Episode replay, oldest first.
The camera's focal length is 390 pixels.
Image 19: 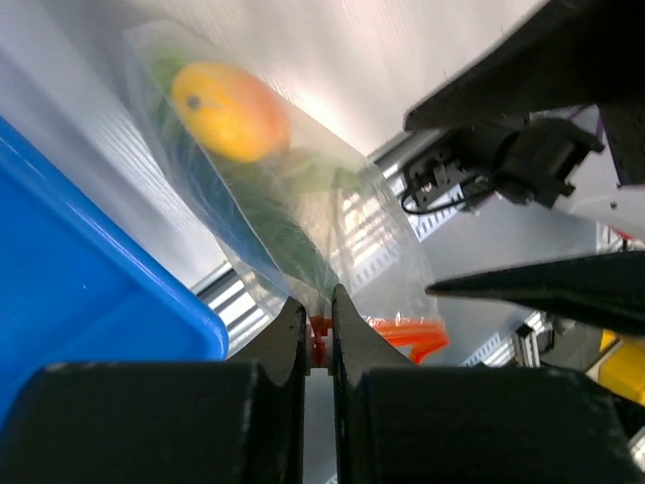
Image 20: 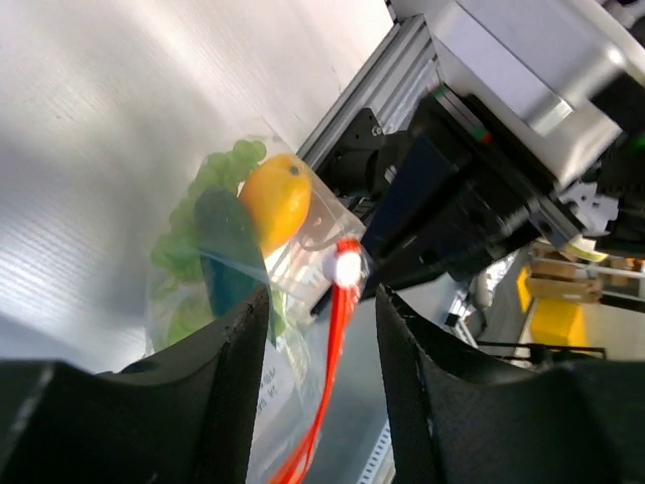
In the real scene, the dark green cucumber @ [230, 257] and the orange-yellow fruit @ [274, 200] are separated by six centimetres, point to point.
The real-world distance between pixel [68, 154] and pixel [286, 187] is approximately eighteen centimetres.
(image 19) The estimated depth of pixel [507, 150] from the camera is forty-three centimetres.
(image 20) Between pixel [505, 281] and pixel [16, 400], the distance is three hundred eighty centimetres.
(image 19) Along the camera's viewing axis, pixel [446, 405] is three centimetres out.
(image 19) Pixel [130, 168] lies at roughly thirty-three centimetres from the camera.
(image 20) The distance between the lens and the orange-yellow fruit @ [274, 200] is thirty centimetres.
